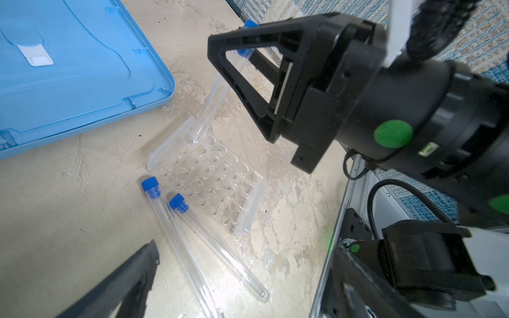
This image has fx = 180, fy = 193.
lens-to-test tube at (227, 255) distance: 21.8 cm
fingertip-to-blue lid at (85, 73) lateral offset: 18.6 cm to the left
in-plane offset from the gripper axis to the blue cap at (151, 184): 10.0 cm to the left, then 2.9 cm down
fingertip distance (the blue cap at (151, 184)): 14.5 cm
